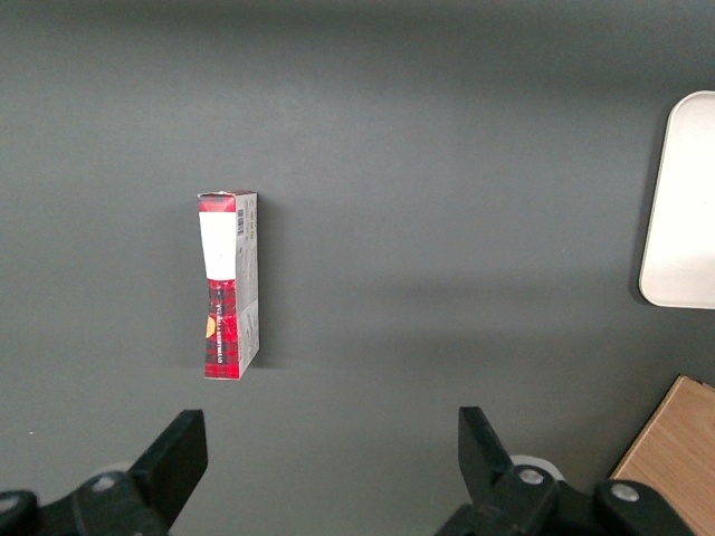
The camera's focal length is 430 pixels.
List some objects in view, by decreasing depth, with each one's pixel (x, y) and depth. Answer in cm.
1. white tray: [678, 266]; 54.5 cm
2. wooden block: [674, 453]; 53.4 cm
3. red and white box: [228, 220]; 43.2 cm

